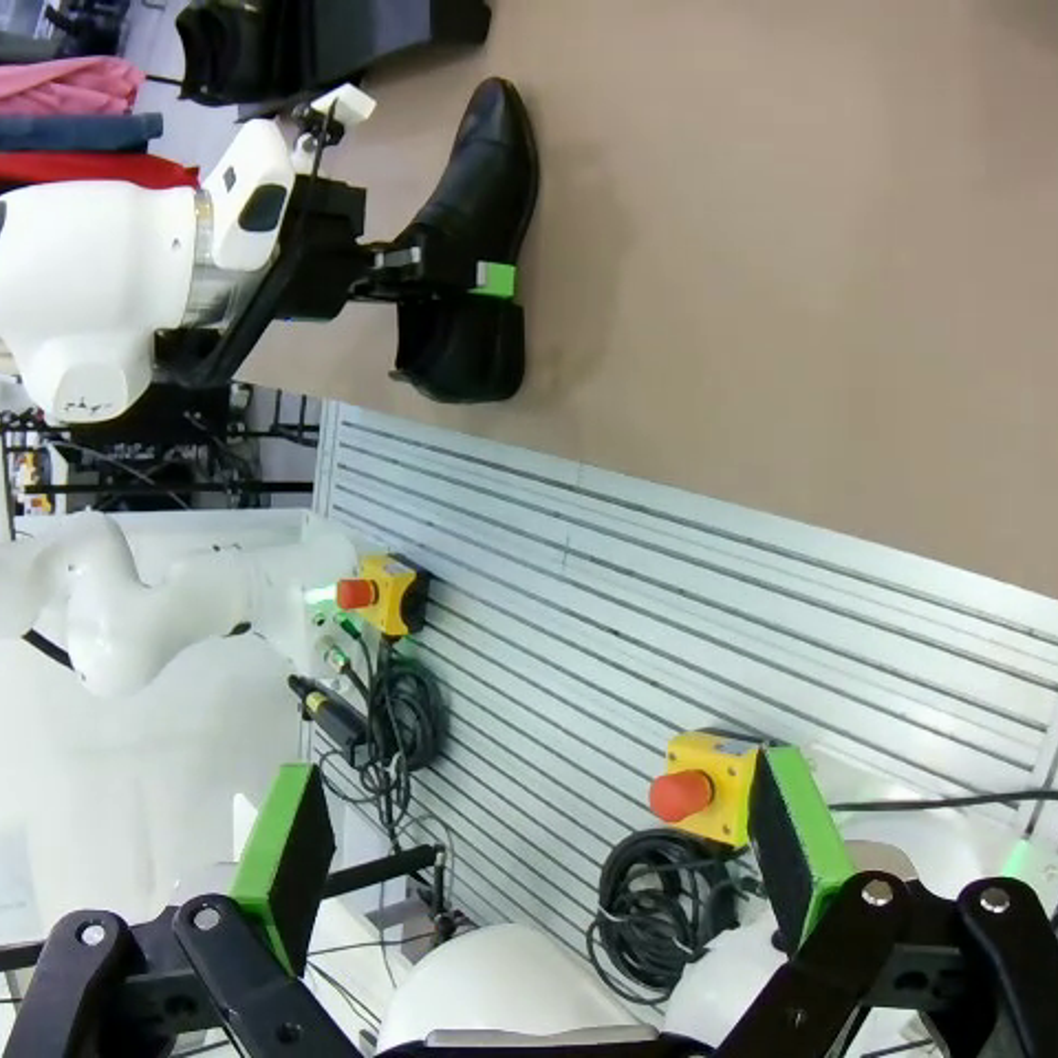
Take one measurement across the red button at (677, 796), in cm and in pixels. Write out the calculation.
True span ~ 4.8 cm
Endpoints: (650, 803), (710, 788)
Apparent span = sqrt((710 - 650)**2 + (803 - 788)**2) = 62 px
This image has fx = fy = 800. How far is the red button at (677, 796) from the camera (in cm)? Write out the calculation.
Distance from the camera = focal length * true span / apparent span = 800 * 4.8 / 62 = 61.9 cm
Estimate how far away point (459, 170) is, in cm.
57.5
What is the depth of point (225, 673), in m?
2.11
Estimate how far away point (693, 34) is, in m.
0.48
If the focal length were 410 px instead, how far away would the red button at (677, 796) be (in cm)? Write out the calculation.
Distance from the camera = focal length * true span / apparent span = 410 * 4.8 / 62 = 31.7 cm
